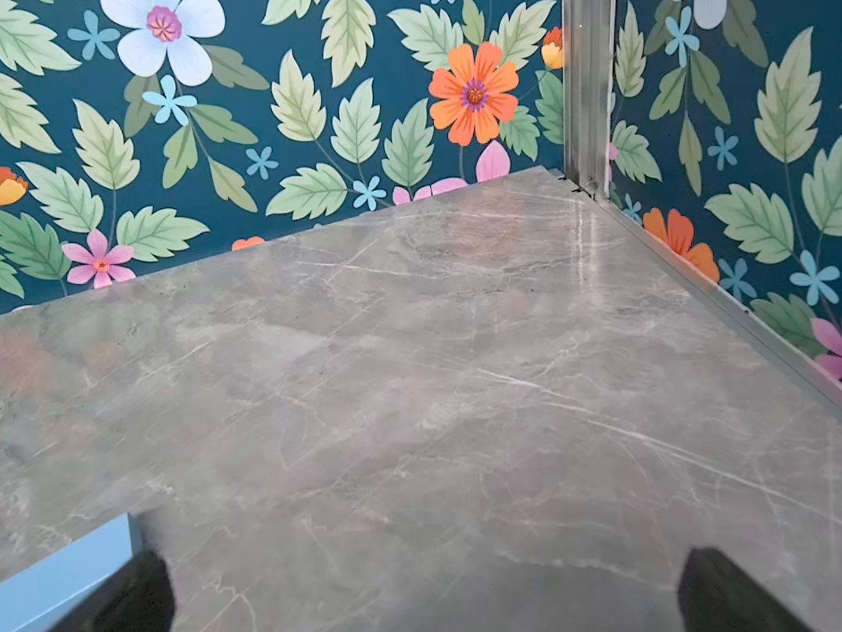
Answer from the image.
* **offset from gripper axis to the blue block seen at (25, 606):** 0.163 meters to the left, then 0.125 meters down.
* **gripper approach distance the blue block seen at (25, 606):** 0.079 meters.
